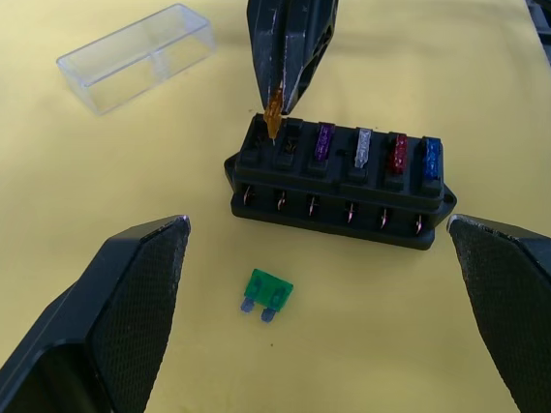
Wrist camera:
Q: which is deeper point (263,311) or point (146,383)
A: Point (263,311).
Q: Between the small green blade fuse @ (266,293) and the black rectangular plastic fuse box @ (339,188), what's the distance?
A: 5.6 cm.
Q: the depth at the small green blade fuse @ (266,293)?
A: 16.6 cm.
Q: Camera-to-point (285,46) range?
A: 14.9 cm.
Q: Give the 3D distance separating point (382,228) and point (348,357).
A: 6.1 cm.
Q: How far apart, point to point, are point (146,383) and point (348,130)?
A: 14.3 cm.
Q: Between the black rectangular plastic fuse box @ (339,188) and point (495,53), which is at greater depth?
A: Point (495,53).
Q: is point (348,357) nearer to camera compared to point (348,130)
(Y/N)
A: Y.
